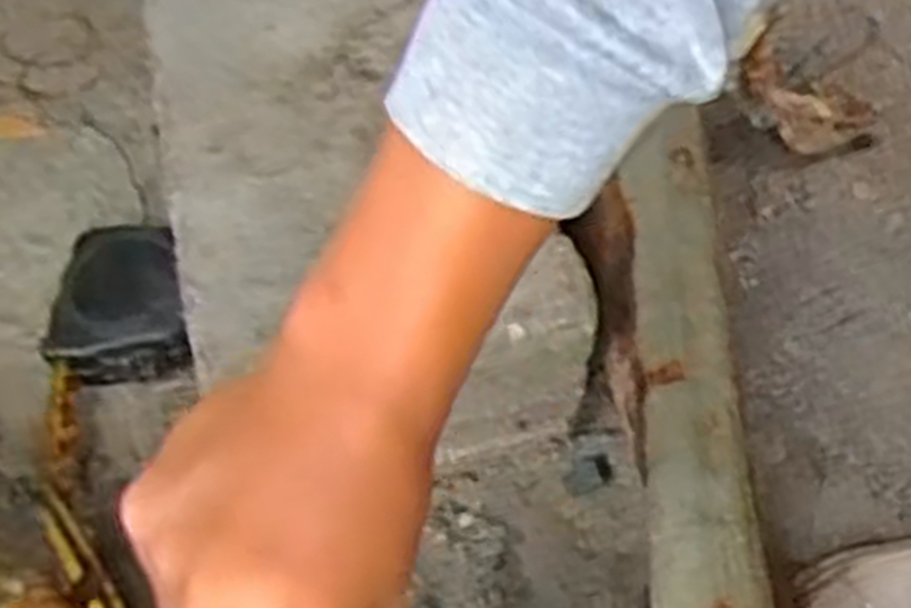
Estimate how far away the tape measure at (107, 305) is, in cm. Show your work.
Edges: (114, 225), (114, 386)
Physical size ≈ 9.1 cm
Apparent size = 386 - 225 = 161 px
Focal length ≈ 1170 px
Depth = focal length × physical size / apparent size = 1170 × 9.1 / 161 = 66.1 cm
